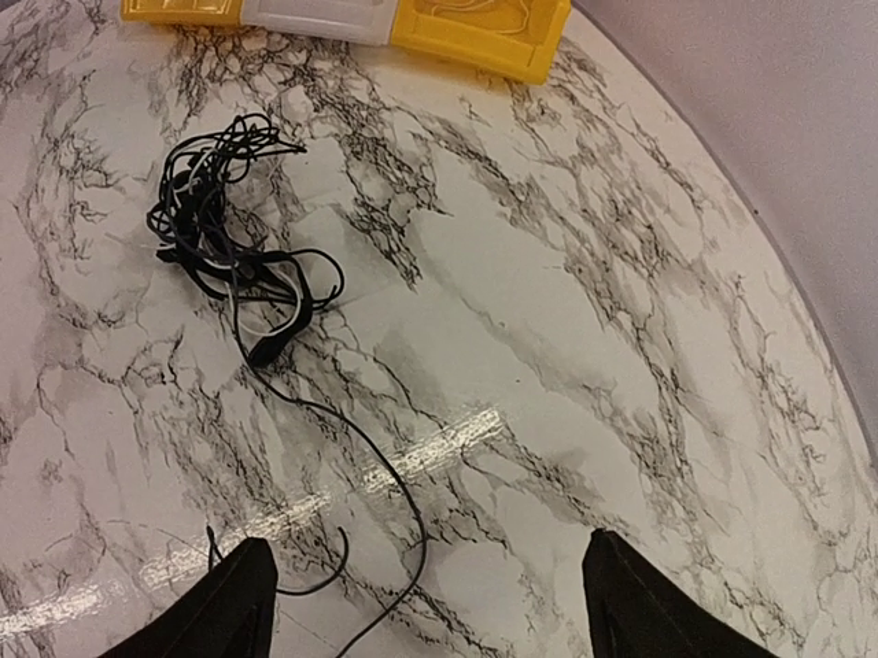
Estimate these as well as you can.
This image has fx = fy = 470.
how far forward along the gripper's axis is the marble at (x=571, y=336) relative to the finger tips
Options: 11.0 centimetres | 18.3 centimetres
18.3 centimetres
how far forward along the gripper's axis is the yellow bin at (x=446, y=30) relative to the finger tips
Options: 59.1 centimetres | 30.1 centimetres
30.1 centimetres
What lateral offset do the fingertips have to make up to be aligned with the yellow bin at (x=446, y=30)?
Right 1.4 centimetres.
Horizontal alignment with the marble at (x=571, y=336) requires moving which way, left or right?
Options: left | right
right
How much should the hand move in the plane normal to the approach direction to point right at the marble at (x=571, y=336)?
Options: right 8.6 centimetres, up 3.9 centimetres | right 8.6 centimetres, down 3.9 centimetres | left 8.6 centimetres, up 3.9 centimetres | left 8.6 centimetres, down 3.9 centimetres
right 8.6 centimetres, down 3.9 centimetres
